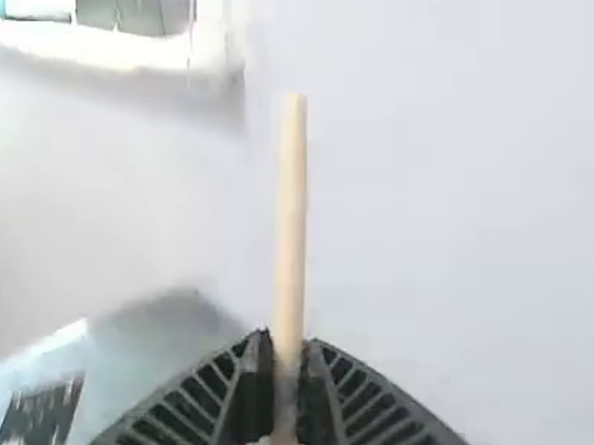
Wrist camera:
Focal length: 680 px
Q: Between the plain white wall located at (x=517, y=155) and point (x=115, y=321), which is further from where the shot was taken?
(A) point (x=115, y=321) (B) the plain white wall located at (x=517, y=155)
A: (A)
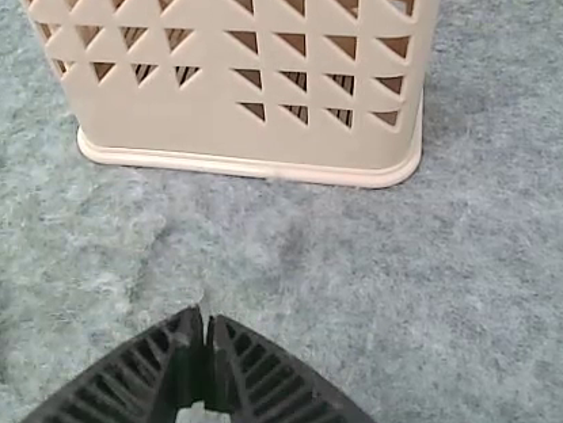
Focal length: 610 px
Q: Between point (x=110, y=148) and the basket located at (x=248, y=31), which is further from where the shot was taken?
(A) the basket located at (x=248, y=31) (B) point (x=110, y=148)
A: (B)
